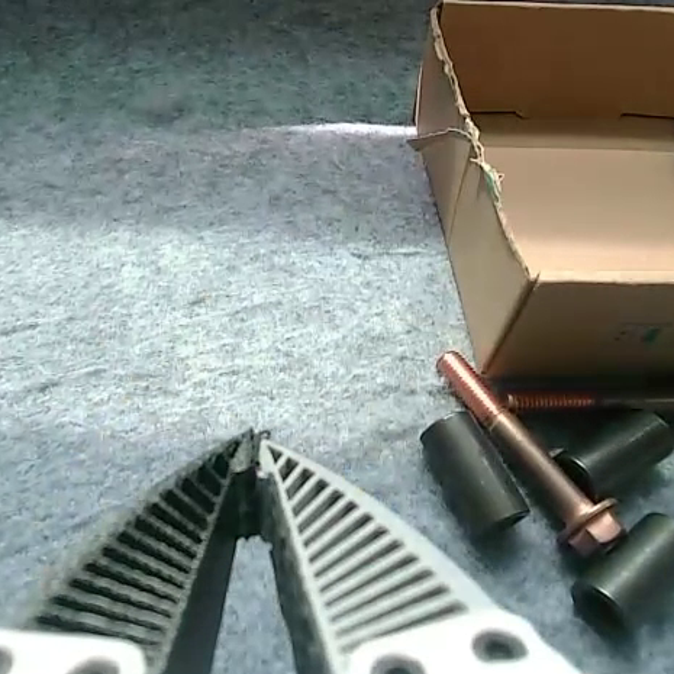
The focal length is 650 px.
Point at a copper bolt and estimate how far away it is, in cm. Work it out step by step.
Position in the image: (593, 528)
Endpoints: (464, 404), (611, 544)
Size in the image = sqrt((611 - 464)**2 + (544 - 404)**2) = 203 px
Physical size ~ 5.9 cm
Depth = focal length * physical size / size in the image = 650 * 5.9 / 203 = 18.9 cm
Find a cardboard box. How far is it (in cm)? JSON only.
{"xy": [587, 141], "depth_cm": 29.7}
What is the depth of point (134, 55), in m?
0.322
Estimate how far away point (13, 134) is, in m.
0.284
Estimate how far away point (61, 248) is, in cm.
24.7
